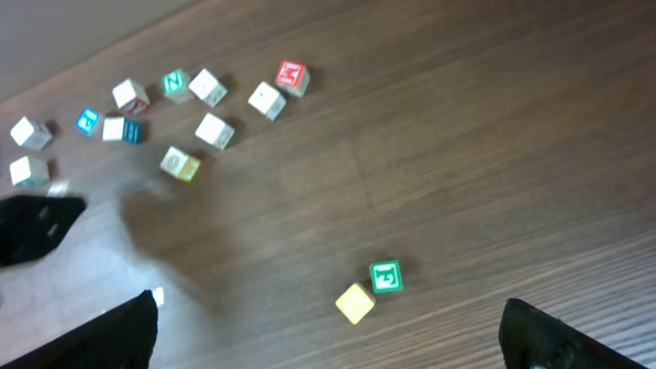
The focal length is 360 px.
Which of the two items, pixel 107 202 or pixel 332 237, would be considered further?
pixel 107 202

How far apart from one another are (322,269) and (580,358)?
357mm

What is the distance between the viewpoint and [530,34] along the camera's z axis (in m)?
0.42

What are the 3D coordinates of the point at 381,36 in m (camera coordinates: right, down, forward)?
(0.069, -0.188, 0.453)

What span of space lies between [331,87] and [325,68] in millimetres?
28

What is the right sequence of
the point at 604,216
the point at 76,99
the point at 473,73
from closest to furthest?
the point at 604,216 < the point at 473,73 < the point at 76,99

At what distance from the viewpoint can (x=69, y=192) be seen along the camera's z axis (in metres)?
0.50

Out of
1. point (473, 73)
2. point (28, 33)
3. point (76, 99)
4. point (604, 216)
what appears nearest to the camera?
point (604, 216)

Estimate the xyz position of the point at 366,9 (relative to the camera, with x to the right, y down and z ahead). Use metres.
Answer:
(0.050, -0.229, 0.465)

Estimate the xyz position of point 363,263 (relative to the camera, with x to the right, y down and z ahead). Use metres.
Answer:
(0.040, 0.089, 0.405)

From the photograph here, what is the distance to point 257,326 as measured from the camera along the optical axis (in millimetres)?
415

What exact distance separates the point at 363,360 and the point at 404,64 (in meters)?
0.35

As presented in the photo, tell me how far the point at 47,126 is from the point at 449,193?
0.58m

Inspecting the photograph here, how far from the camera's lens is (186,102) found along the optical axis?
49.0 centimetres

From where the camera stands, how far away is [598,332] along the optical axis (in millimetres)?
350

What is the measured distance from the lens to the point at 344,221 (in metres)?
0.42

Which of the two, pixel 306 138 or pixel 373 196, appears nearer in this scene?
pixel 373 196

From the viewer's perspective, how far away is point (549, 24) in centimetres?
41.5

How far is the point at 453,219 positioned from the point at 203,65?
15.27 inches

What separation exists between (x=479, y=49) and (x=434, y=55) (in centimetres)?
5.3

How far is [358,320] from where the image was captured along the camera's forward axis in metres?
0.37

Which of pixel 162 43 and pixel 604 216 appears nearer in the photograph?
pixel 604 216

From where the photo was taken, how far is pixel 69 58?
1.748 ft
